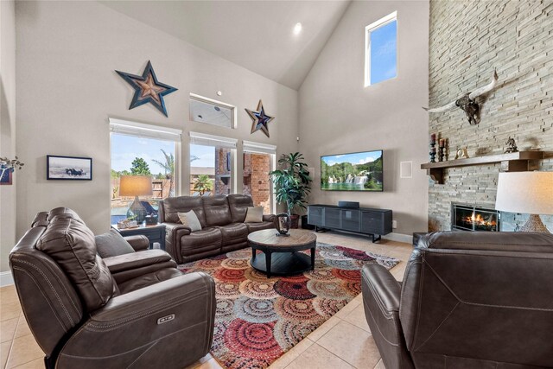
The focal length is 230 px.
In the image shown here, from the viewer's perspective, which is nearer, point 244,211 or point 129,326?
point 129,326

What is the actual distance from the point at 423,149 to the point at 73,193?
19.1ft

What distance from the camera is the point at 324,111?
5926 mm

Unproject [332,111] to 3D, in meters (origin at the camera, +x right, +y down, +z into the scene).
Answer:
(1.41, -1.84, 5.74)

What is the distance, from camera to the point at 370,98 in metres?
5.05

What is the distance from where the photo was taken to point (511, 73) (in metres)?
2.62

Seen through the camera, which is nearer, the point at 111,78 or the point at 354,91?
the point at 111,78

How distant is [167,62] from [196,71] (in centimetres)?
56

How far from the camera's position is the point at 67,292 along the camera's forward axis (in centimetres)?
103

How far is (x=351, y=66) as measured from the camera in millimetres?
5371

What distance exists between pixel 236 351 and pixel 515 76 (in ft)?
12.9

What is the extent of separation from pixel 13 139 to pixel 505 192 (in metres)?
5.19

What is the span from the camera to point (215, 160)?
4.92 m

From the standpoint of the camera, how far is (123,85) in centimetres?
364

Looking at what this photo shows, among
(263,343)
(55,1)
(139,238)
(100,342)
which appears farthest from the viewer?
(55,1)

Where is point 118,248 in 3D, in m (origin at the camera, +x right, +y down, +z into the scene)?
(-1.48, 0.60, 2.13)

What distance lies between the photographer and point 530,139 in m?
2.42

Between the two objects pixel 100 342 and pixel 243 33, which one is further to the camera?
pixel 243 33

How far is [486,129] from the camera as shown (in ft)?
9.84

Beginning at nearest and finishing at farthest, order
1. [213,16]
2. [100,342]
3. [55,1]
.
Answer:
[100,342] → [55,1] → [213,16]

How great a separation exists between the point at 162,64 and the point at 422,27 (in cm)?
487

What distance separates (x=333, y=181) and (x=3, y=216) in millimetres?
5449

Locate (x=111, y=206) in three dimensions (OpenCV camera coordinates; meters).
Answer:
(-2.60, 0.35, 3.57)
